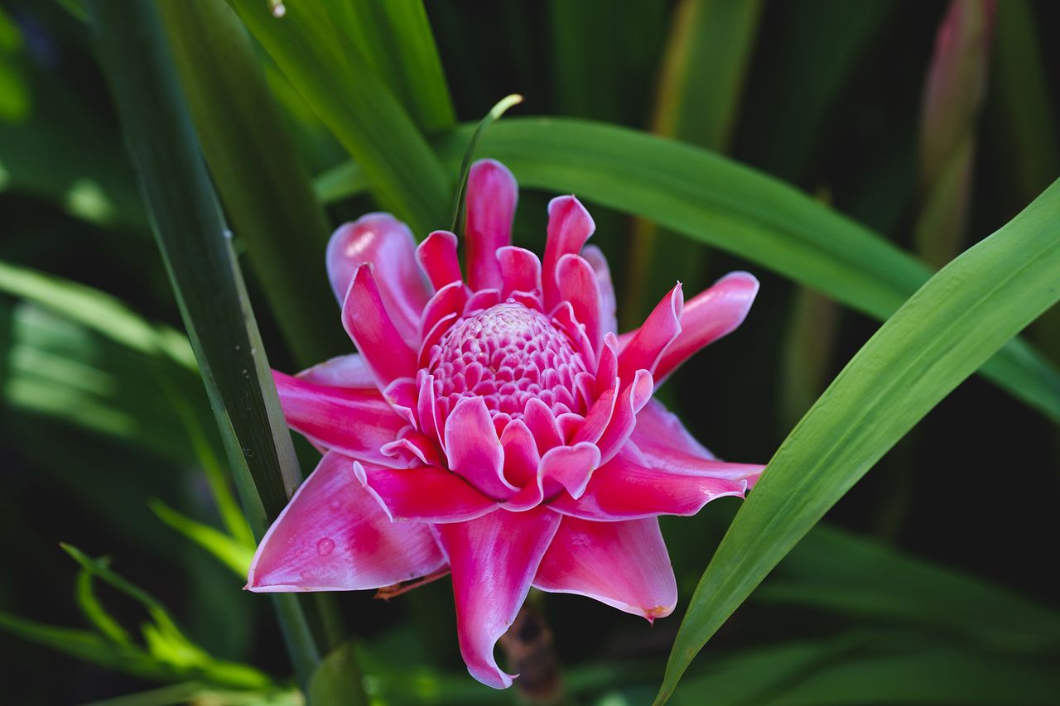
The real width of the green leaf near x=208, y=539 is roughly 0.7 centimetres.
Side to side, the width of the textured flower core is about 3.7 centimetres.
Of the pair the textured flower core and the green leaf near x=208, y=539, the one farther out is the green leaf.
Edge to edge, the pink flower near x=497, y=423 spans 13.6 centimetres.
